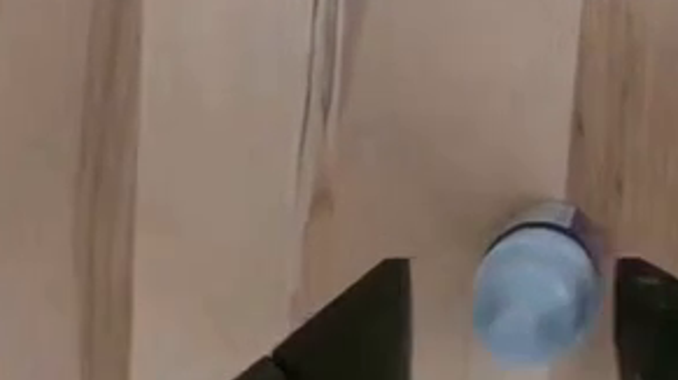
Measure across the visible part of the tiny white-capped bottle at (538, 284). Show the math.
Actual span ≈ 1.8 cm
Edge pixels: (476, 284), (602, 284)
Span in the image = 602 − 476 = 126 px
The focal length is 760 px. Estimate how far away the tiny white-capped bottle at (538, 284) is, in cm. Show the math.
Depth = focal length × actual span / span in the image = 760 × 1.8 / 126 = 10.9 cm
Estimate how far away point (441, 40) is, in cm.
13.8
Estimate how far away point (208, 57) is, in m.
0.15
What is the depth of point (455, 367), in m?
0.14
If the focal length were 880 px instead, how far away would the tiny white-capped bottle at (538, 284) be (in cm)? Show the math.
Depth = focal length × actual span / span in the image = 880 × 1.8 / 126 = 12.6 cm
